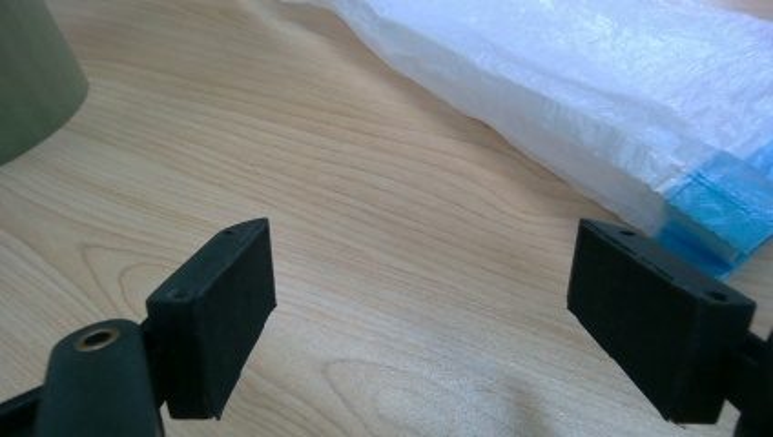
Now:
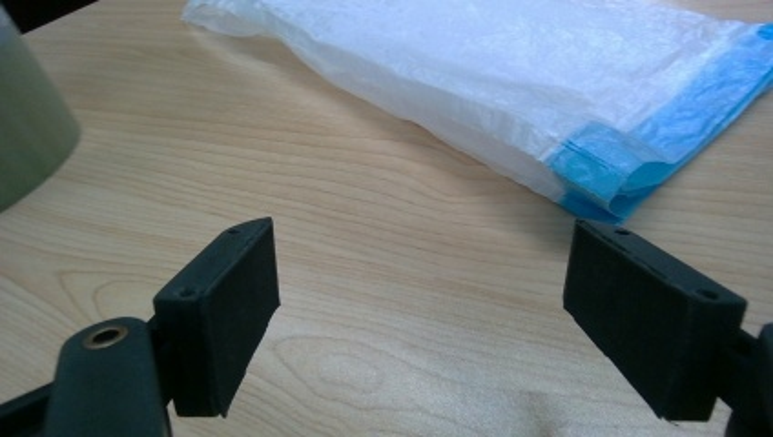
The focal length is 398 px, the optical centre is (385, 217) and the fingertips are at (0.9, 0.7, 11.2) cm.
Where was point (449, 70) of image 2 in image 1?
[538, 68]
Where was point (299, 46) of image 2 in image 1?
[359, 20]
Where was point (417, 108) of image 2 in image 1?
[495, 108]
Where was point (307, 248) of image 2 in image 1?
[361, 254]
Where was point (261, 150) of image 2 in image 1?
[310, 132]
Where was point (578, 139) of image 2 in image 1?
[709, 172]
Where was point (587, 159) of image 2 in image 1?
[722, 198]
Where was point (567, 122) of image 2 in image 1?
[692, 150]
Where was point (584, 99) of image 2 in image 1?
[681, 119]
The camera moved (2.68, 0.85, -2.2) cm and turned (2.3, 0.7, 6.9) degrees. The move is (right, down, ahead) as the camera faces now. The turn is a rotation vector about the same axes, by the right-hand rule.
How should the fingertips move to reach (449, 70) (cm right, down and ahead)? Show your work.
In image 1: (538, 68)
Lens distortion: small
Corrected for the turn = (538, 68) rotated by (-2.3, -0.7, -6.9) degrees = (513, 70)
Parallax in x = 513 − 449 = 64 px
Pixels from centre = 513 − 385 = 128 px
Depth = (focal length × move right − pixels from centre × move ahead) / parallax = (398 × 2.68 − 128 × (-2.2)) / 64 = (1066.64 − (-281.6)) / 64 = 1348.24 / 64 = 21.1 cm
Right of the camera = (x − centre x) × depth / focal length = (449 − 385) × 21.1 / 398 = 3.4 cm
Down from the camera = (y − centre y) × depth / focal length = (70 − 217) × 21.1 / 398 = -7.8 cm
Offset = (right, down, depth) − fingertips = (3.4, -7.8, 21.1) − (0.9, 0.7, 11.2) = (2.5, -8.5, 9.9) cm
Would the fingertips close on that exact spot? no
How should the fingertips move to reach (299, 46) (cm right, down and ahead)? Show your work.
In image 1: (359, 20)
Lens distortion: small
Corrected for the turn = (359, 20) rotated by (-2.3, -0.7, -6.9) degrees = (333, 44)
Parallax in x = 333 − 299 = 34 px
Pixels from centre = 333 − 385 = -52 px
Depth = (focal length × move right − pixels from centre × move ahead) / parallax = (398 × 2.68 − (-52) × (-2.2)) / 34 = (1066.64 − 114.4) / 34 = 952.24 / 34 = 28.0 cm
Right of the camera = (x − centre x) × depth / focal length = (299 − 385) × 28.0 / 398 = -6.1 cm
Down from the camera = (y − centre y) × depth / focal length = (46 − 217) × 28.0 / 398 = -12.0 cm
Offset = (right, down, depth) − fingertips = (-6.1, -12.0, 28.0) − (0.9, 0.7, 11.2) = (-7.0, -12.7, 16.8) cm
Would the fingertips close on that exact spot? no
